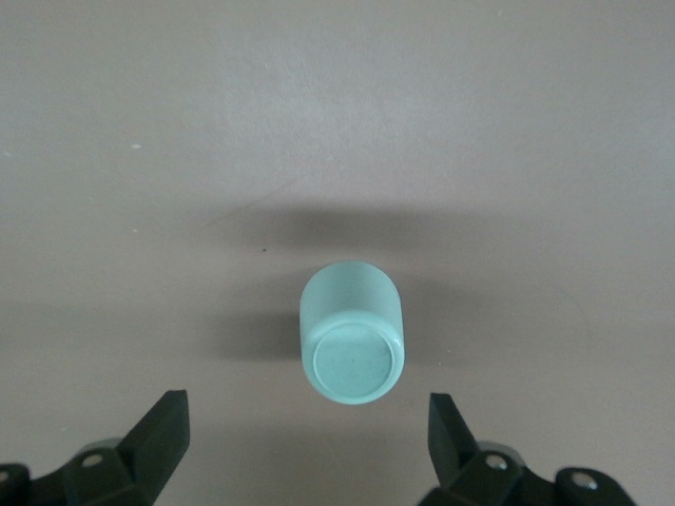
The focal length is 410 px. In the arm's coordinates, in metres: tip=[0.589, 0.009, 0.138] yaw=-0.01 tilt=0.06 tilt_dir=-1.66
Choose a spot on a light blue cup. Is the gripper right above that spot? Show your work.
Light blue cup: pixel (350, 300)
Spot straight below the gripper: (319, 345)
Gap right in the picture ≈ 0.017 m
Gap up in the picture ≈ 0.019 m
Picture right, in the arm's axes = (cos(yaw), sin(yaw)) = (cos(-0.01), sin(-0.01)) = (1.000, -0.010)
Picture up, in the arm's axes = (-sin(yaw), cos(yaw)) = (0.010, 1.000)
Move = gap right × picture right + gap up × picture up = 0.017 × (1.000, -0.010) + 0.019 × (0.010, 1.000) = (0.017, 0.019) m
Goal = tip + move = (0.589, 0.009) + (0.017, 0.019) = (0.606, 0.028) m
Length of the move = √(0.017² + 0.019²) = 0.025 m
Lined up (within 0.02 m)? 0.025 ≥ 0.02, so no
